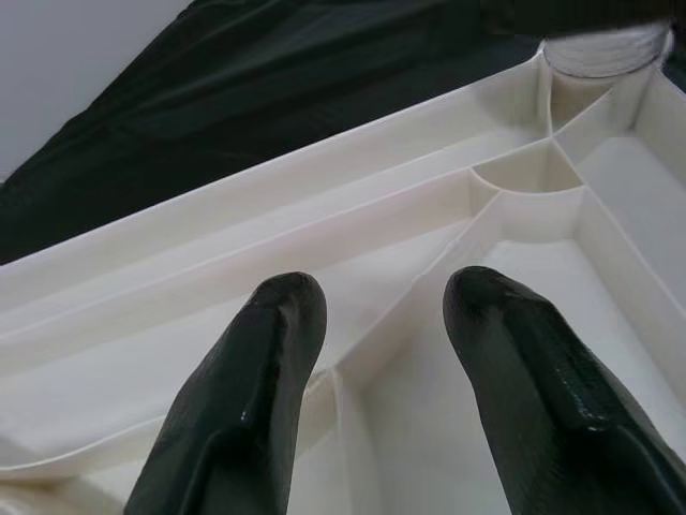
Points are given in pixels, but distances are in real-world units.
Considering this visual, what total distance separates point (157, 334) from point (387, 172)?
137 millimetres

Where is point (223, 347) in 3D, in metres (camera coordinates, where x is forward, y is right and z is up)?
(0.068, -0.019, -0.015)

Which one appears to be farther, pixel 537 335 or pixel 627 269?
pixel 627 269

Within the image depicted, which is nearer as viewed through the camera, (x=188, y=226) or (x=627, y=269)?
(x=627, y=269)

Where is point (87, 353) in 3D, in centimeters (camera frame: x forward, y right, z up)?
(21.3, -12.6, -4.9)

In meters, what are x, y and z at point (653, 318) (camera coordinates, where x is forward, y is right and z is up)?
(0.129, 0.091, -0.019)

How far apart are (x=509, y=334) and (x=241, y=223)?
187 millimetres

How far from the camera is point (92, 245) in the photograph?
232mm

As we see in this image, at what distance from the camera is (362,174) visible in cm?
22.9

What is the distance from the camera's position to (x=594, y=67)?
0.574ft

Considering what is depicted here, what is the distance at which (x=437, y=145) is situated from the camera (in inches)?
8.67

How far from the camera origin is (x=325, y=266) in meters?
0.197

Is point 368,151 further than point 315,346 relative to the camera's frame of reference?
Yes

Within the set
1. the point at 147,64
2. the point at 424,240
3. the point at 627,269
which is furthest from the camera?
the point at 147,64

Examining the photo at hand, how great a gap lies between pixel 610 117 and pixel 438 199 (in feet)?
0.246

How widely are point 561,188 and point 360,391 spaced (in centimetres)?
11.1

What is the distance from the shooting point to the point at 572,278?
0.153m

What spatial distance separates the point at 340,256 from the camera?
0.196m

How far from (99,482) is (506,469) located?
0.533 ft

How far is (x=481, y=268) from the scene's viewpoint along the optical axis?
3.79 inches

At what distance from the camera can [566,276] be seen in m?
0.155

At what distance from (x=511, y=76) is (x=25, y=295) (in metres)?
0.282

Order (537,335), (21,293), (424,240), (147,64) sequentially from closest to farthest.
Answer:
(537,335) → (424,240) → (21,293) → (147,64)
